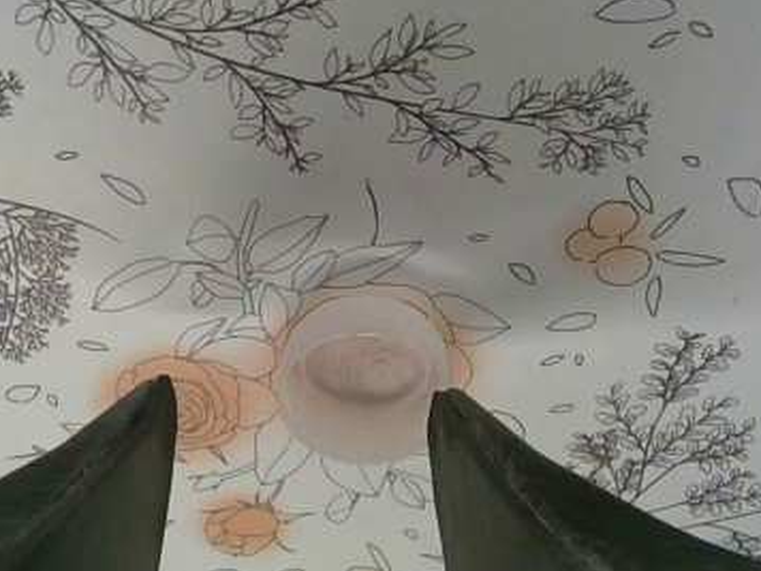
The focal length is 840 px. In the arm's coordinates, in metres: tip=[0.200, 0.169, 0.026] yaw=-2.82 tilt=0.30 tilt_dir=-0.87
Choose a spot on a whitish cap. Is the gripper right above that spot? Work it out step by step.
Whitish cap: pixel (362, 368)
Where the gripper would land: (311, 344)
Error right in the picture ≈ 0.009 m
Error up in the picture ≈ -0.006 m
Picture right, in the arm's axes = (cos(yaw), sin(yaw)) = (cos(-2.82), sin(-2.82)) = (-0.949, -0.316)
Picture up, in the arm's axes = (-sin(yaw), cos(yaw)) = (0.316, -0.949)
Move = error right × picture right + error up × picture up = 0.009 × (-0.949, -0.316) + (-0.006) × (0.316, -0.949) = (-0.010, 0.003) m
Goal = tip + move = (0.200, 0.169) + (-0.010, 0.003) = (0.190, 0.172) m
Distance to move = √((-0.010)² + 0.003²) = 0.010 m
Lined up (within 0.02 m)? 0.010 < 0.02, so yes
